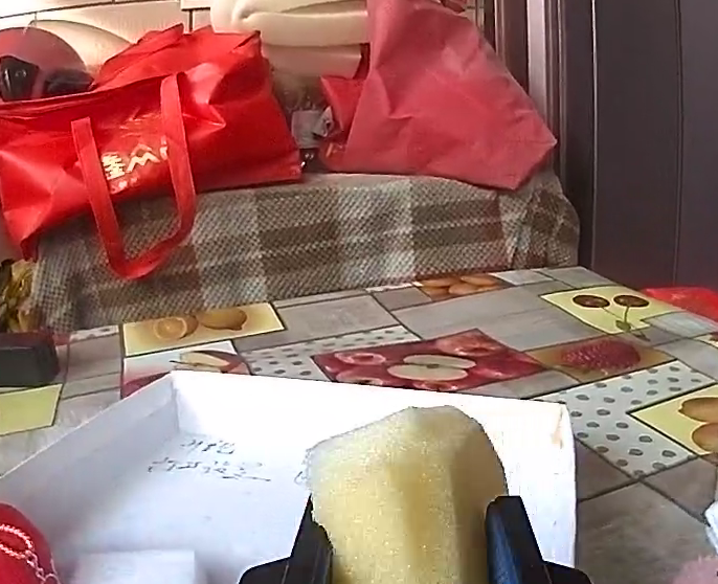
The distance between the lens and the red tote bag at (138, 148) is 723 mm.
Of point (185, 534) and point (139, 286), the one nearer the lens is point (185, 534).
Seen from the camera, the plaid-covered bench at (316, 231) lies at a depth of 821 mm.
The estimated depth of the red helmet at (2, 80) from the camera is 752 mm.
